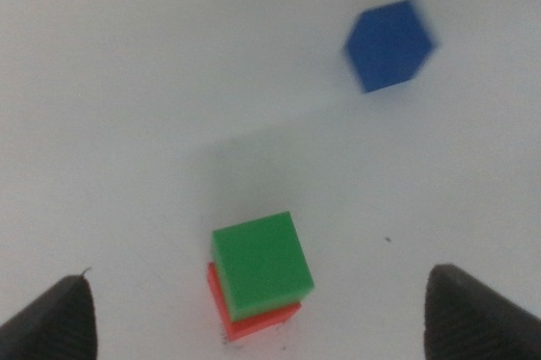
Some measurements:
What's the approach distance from the fingertips to the green cube at (262, 270)?
[A] 7.9 centimetres
[B] 17.4 centimetres
Answer: B
In gripper-forward terms, how far away is the blue cube at (390, 44) from the tips?
[A] 35.2 centimetres
[B] 60.6 centimetres
Answer: A
How far must the end effector travel sideways and vertically to aim directly at the blue cube at (390, 44)?
[A] right: 11.8 centimetres, up: 0.2 centimetres
[B] left: 11.8 centimetres, up: 0.2 centimetres
Answer: A
